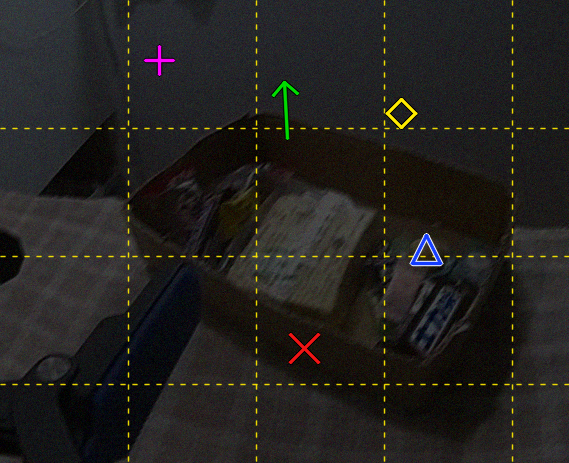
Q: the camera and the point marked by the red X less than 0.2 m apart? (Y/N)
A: N
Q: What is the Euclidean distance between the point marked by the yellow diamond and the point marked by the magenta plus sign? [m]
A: about 0.44 m
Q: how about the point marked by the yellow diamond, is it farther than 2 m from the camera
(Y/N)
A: N
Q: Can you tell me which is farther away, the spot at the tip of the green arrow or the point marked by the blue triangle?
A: the spot at the tip of the green arrow
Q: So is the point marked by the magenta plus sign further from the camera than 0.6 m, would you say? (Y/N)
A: Y
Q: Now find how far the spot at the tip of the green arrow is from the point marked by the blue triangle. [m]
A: about 0.52 m
